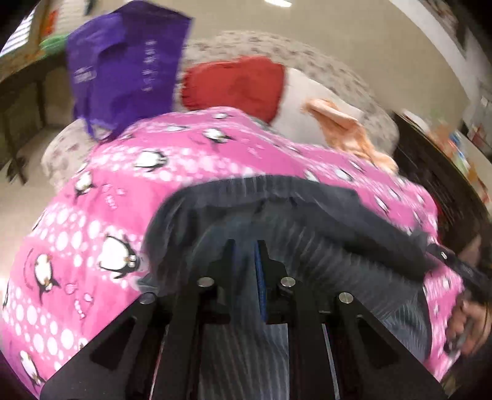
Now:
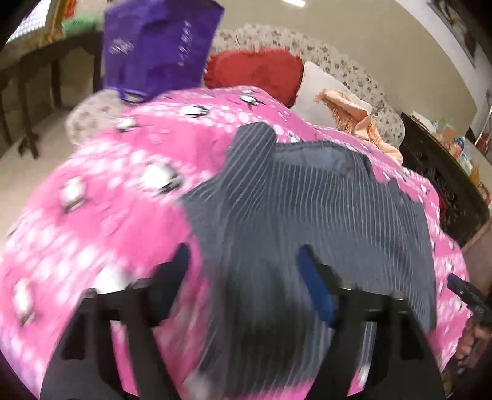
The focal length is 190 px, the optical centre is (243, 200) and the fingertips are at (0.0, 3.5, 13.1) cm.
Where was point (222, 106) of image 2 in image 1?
[183, 150]
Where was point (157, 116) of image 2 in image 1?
[113, 171]
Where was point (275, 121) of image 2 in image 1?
[245, 163]
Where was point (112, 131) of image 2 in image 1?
[71, 192]
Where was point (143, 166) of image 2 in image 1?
[101, 241]
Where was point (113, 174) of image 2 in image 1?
[75, 252]
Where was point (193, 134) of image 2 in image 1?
[148, 195]
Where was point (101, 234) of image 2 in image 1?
[74, 318]
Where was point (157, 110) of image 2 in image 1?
[113, 162]
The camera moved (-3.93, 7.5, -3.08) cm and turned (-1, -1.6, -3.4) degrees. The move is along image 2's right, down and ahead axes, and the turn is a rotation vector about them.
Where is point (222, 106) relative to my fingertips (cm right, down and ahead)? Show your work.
Same point in image 1: (183, 150)
Lens distortion: too large to triangulate
Estimated depth ≈ 29.0 cm
Right of the camera ≈ -3.6 cm
Down from the camera ≈ -15.8 cm
From the fingertips = (right, down, depth) - fingertips = (-3.6, -15.8, 29.0) - (0.0, 3.5, 13.1) = (-3.6, -19.3, 15.9) cm
If I closed now, would that point be between the fingertips? no
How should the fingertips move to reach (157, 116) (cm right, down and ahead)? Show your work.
Same point in image 1: (113, 171)
Lens distortion: too large to triangulate
Estimated depth ≈ 25.4 cm
Right of the camera ≈ -13.5 cm
Down from the camera ≈ -13.2 cm
From the fingertips = (right, down, depth) - fingertips = (-13.5, -13.2, 25.4) - (0.0, 3.5, 13.1) = (-13.5, -16.7, 12.3) cm
If I closed now, would that point be between the fingertips? no
